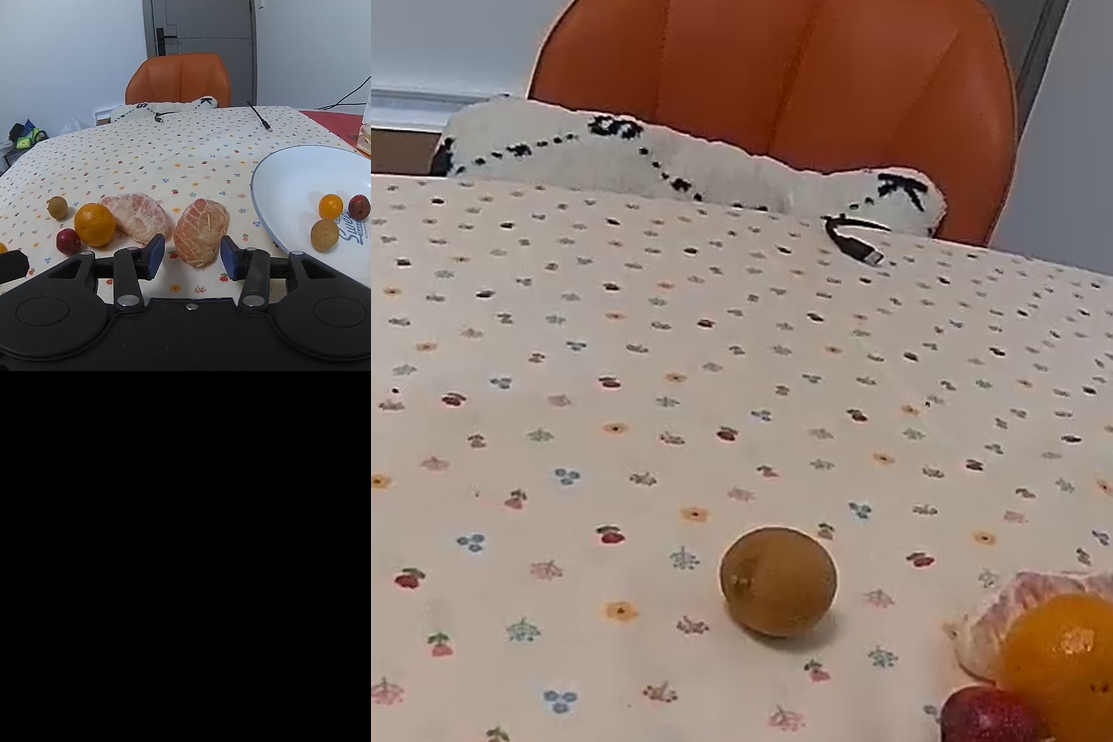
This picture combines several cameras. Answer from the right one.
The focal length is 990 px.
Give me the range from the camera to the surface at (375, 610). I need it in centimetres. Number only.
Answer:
22
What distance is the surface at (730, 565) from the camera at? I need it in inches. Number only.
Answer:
9
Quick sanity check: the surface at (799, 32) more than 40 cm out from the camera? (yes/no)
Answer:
yes
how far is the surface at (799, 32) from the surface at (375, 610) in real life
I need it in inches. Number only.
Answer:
35
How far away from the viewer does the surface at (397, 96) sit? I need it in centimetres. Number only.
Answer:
161
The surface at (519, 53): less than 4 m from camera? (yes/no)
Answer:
yes
